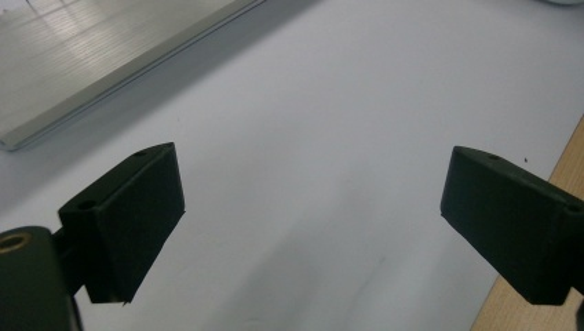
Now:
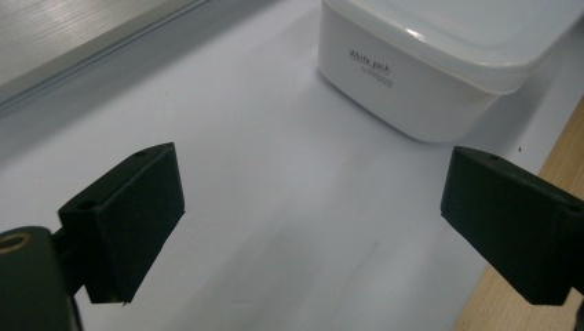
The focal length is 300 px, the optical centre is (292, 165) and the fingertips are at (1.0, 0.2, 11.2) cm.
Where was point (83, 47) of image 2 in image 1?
[103, 80]
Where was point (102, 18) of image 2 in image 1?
[119, 53]
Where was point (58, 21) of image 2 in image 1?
[80, 58]
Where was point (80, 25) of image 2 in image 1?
[100, 60]
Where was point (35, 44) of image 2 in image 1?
[60, 81]
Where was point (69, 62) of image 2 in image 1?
[91, 95]
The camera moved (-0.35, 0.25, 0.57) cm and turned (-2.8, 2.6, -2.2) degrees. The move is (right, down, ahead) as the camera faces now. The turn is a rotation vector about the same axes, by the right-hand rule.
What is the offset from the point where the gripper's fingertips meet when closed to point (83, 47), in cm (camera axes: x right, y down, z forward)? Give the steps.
Same point in image 1: (103, 80)
Lens distortion: small
Corrected for the turn = (103, 80) rotated by (2.8, -2.6, 2.2) degrees = (84, 53)
Parallax in y = 53 − 47 = 6 px, too small to triangulate
Depth ≈ 19.4 cm
Right of the camera ≈ -13.7 cm
Down from the camera ≈ -7.7 cm
Offset = (right, down, depth) − fingertips = (-13.7, -7.7, 19.4) − (1.0, 0.2, 11.2) = (-14.7, -7.9, 8.2) cm
Between the fingers? no
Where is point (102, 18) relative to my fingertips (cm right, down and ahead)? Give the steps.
Same point in image 1: (119, 53)
Lens distortion: small
Corrected for the turn = (119, 53) rotated by (2.8, -2.6, 2.2) degrees = (101, 25)
Parallax in y = 25 − 18 = 7 px, too small to triangulate
Depth ≈ 20.8 cm
Right of the camera ≈ -13.3 cm
Down from the camera ≈ -10.3 cm
Offset = (right, down, depth) − fingertips = (-13.3, -10.3, 20.8) − (1.0, 0.2, 11.2) = (-14.3, -10.5, 9.6) cm
Between the fingers? no
